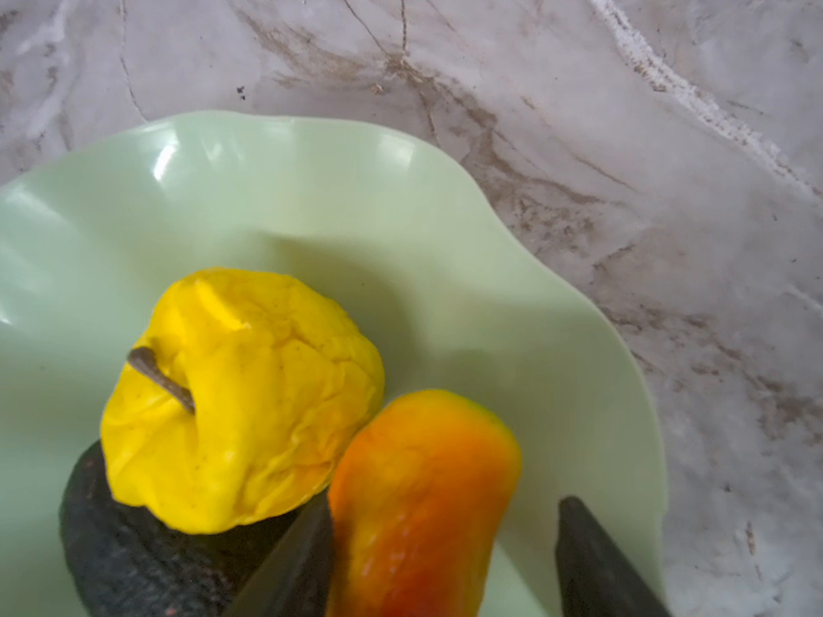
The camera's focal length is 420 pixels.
To separate the lumpy yellow fruit near (245, 405) from the gripper, is it good advice to move the lumpy yellow fruit near (245, 405) toward the camera image's left? yes
If a banner gradually covered the image from the top down, which of the elongated red-orange fruit near (413, 520) or the lumpy yellow fruit near (245, 405) would be hidden first? the lumpy yellow fruit
Which of the elongated red-orange fruit near (413, 520) or the lumpy yellow fruit near (245, 405) leaves more empty space between itself and the bottom of the image? the lumpy yellow fruit
Counting objects from the left edge of the photo, would the elongated red-orange fruit near (413, 520) be counted before the lumpy yellow fruit near (245, 405)? no
